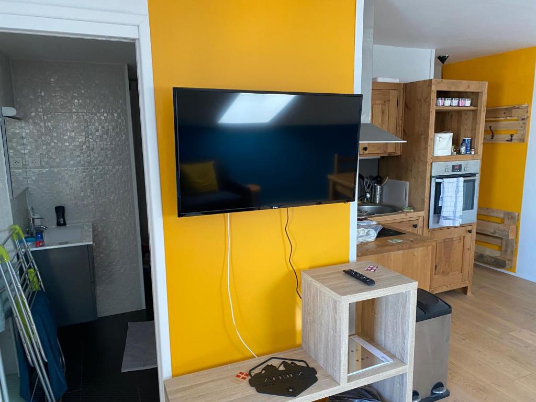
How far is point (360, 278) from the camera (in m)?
1.801
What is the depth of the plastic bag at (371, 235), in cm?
265.0
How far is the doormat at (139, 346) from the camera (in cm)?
287.7
